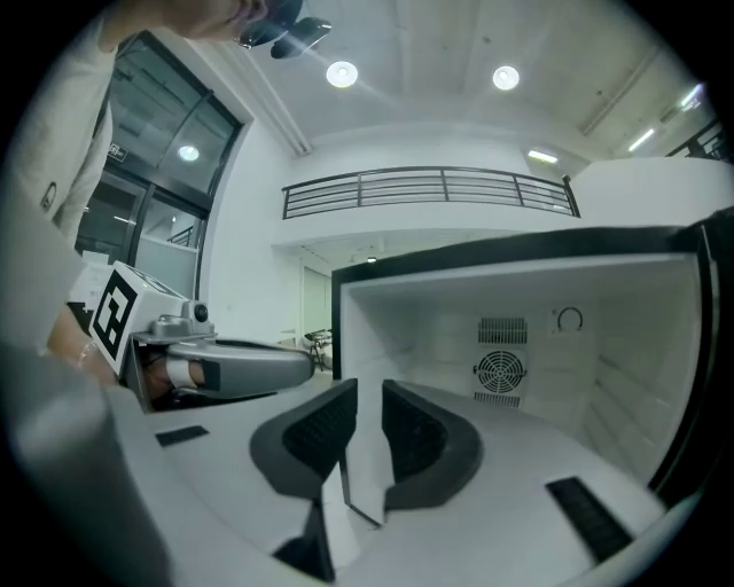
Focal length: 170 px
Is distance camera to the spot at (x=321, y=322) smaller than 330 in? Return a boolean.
True

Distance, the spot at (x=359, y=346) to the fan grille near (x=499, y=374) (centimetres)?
26 cm.

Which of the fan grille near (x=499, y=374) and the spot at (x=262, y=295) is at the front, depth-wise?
The fan grille near (x=499, y=374).

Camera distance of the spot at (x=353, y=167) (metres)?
2.94 m.

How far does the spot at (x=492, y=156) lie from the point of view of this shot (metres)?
2.58 m.

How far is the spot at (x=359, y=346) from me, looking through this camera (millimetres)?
239 mm.

